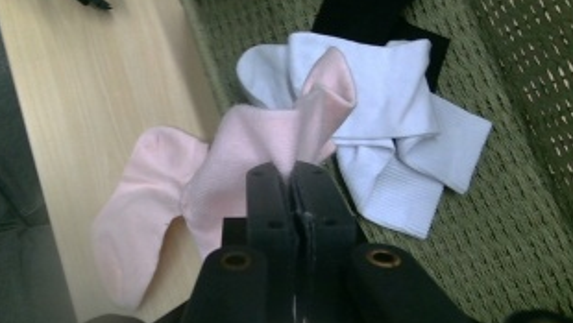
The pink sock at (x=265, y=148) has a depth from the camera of 5.1 inches.
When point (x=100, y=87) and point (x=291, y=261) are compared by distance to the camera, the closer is point (x=291, y=261).
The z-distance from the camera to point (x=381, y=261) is 3.0 inches.
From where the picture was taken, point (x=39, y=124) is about 14.1 inches away.
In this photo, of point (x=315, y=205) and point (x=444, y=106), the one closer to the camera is point (x=315, y=205).
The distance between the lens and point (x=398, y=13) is 14.1 inches.
